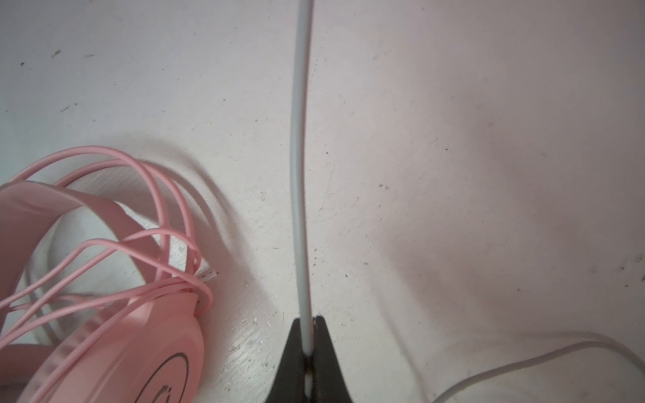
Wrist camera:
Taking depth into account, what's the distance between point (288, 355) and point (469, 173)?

about 20.0 centimeters

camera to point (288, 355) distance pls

about 7.0 centimeters

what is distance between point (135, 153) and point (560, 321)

about 38.2 centimeters

